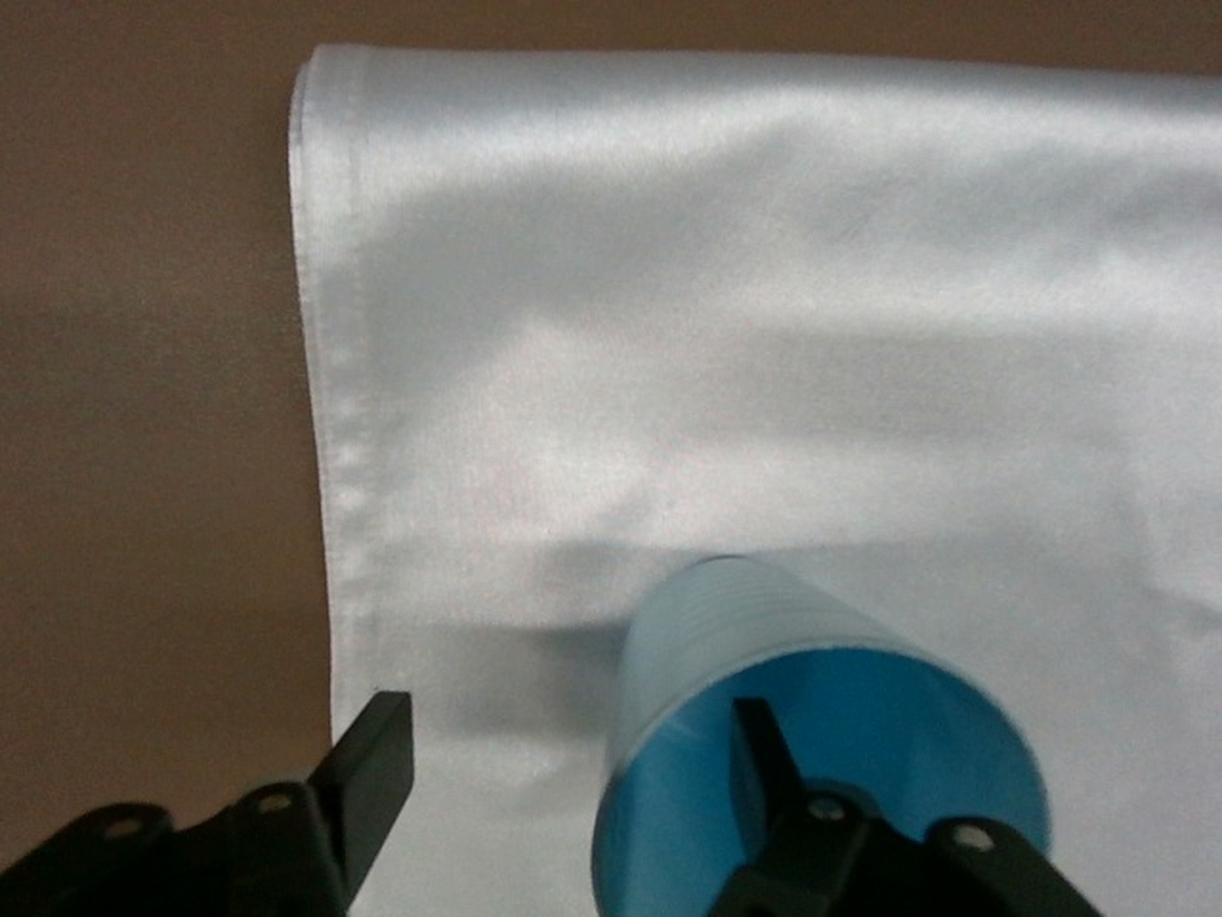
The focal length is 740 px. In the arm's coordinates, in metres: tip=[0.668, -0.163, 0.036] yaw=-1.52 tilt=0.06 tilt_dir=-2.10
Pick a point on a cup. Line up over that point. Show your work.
Cup: pixel (804, 725)
Where the gripper would land: (571, 680)
Offset right in the picture ≈ 0.060 m
Offset up in the picture ≈ -0.009 m
Picture right, in the arm's axes = (cos(yaw), sin(yaw)) = (cos(-1.52), sin(-1.52)) = (0.051, -0.999)
Picture up, in the arm's axes = (-sin(yaw), cos(yaw)) = (0.999, 0.051)
Move = offset right × picture right + offset up × picture up = 0.060 × (0.051, -0.999) + (-0.009) × (0.999, 0.051) = (-0.006, -0.060) m
New position = tip + move = (0.668, -0.163) + (-0.006, -0.060) = (0.662, -0.223) m
Distance to move = √((-0.006)² + (-0.060)²) = 0.060 m
Lined up before the move (within 0.02 m)? 0.060 ≥ 0.02, so no
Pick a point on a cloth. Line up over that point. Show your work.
Cloth: pixel (764, 287)
Where the gripper would land: (571, 680)
Offset right in the picture ≈ 0.050 m
Offset up in the picture ≈ 0.103 m
Picture right, in the arm's axes = (cos(yaw), sin(yaw)) = (cos(-1.52), sin(-1.52)) = (0.051, -0.999)
Picture up, in the arm's axes = (-sin(yaw), cos(yaw)) = (0.999, 0.051)
Move = offset right × picture right + offset up × picture up = 0.050 × (0.051, -0.999) + 0.103 × (0.999, 0.051) = (0.105, -0.045) m
New position = tip + move = (0.668, -0.163) + (0.105, -0.045) = (0.773, -0.208) m
Distance to move = √(0.105² + (-0.045)²) = 0.114 m
Lined up before the move (within 0.02 m)? 0.114 ≥ 0.02, so no
